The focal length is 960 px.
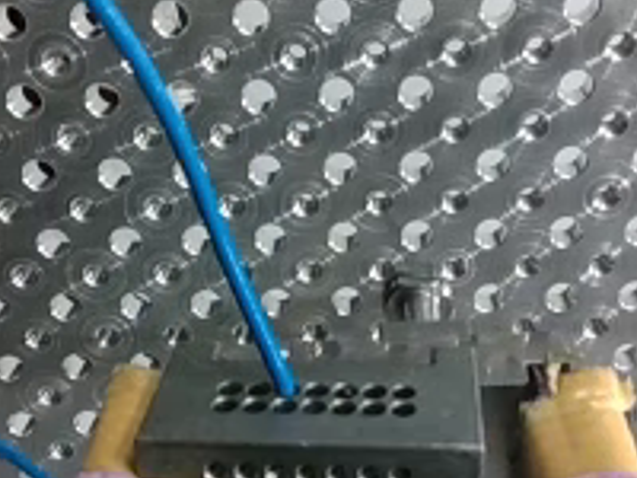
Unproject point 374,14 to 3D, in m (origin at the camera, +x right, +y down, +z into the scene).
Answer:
(0.014, -0.055, 0.236)

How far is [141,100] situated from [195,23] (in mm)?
25

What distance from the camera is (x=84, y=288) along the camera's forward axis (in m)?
0.273

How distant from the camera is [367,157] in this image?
0.826 feet

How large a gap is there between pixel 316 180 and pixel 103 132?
2.24 inches

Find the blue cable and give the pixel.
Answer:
(179,138)

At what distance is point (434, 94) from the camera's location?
244 millimetres

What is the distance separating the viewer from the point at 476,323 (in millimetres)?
271

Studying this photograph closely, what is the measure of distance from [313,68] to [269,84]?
12 millimetres

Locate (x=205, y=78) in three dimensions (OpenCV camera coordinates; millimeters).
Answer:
(-29, -41, 245)

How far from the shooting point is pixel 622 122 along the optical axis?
24.4cm

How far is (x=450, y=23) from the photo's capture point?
0.774 feet

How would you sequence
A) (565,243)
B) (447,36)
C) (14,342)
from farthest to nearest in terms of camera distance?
(14,342)
(565,243)
(447,36)

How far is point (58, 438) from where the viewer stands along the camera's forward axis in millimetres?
296

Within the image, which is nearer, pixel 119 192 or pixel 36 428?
pixel 119 192

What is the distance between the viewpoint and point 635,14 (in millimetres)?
232

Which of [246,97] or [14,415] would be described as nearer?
[246,97]

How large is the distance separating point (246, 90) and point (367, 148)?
34mm

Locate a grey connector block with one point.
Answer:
[313,428]
